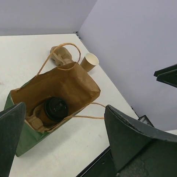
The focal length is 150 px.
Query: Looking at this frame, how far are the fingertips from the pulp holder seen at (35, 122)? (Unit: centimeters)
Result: 38.1 centimetres
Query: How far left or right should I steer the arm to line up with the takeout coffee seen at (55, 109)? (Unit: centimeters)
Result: left: 4.1 centimetres
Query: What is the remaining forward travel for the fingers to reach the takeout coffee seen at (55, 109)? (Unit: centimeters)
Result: 16.9 centimetres
